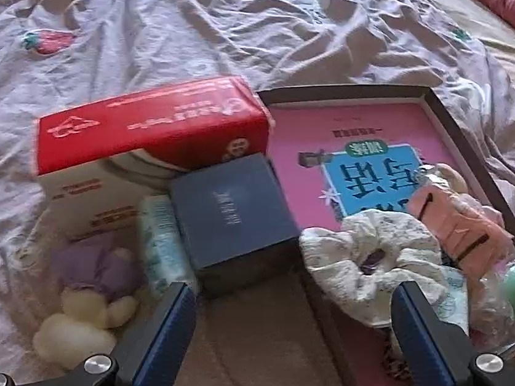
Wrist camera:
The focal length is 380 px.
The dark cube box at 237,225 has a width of 7.4 cm.
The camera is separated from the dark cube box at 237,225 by 24.7 cm.
